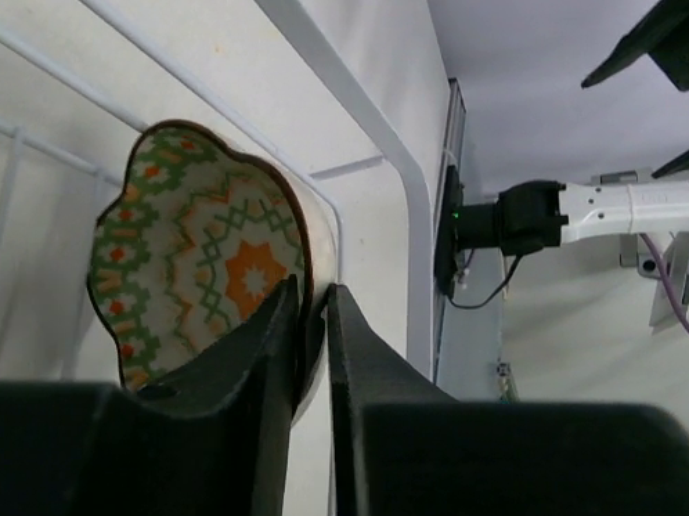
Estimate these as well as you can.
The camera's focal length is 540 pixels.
left or right from the gripper to the scalloped patterned bowl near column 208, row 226: left
forward distance from the gripper tips along the tool axis to the scalloped patterned bowl (meters): 0.034
